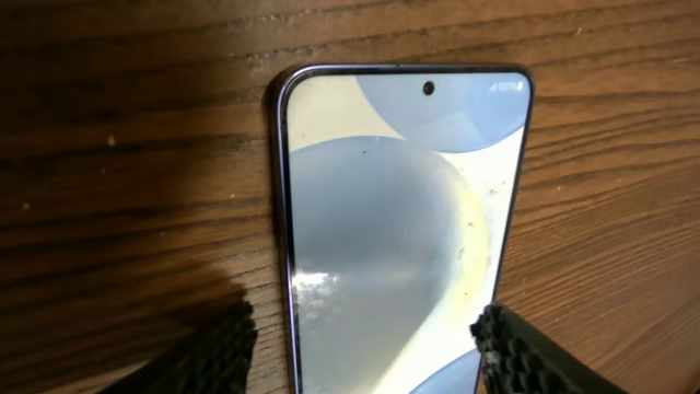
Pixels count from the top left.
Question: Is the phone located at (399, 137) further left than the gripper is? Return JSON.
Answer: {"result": false}

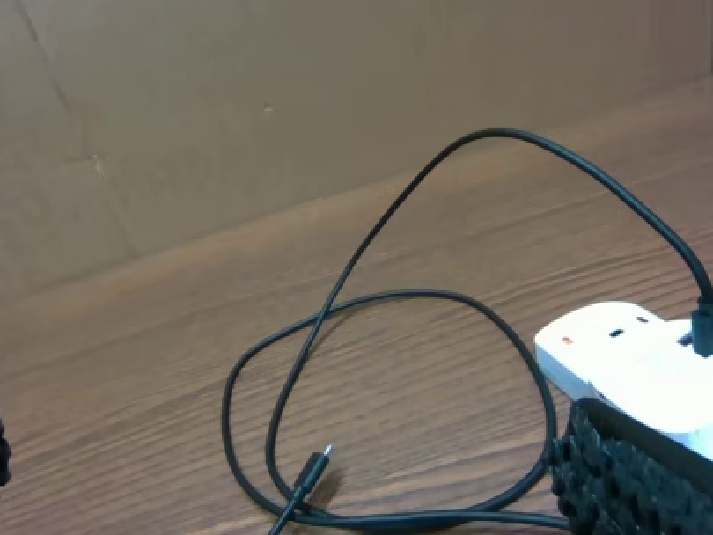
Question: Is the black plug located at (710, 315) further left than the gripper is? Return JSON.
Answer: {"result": false}

